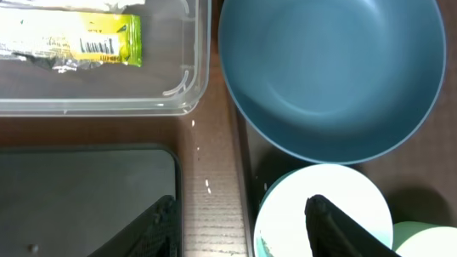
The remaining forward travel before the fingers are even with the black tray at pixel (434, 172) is 16 centimeters.
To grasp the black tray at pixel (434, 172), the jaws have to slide right.
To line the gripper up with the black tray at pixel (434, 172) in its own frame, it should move 21 centimeters to the right and 11 centimeters down.
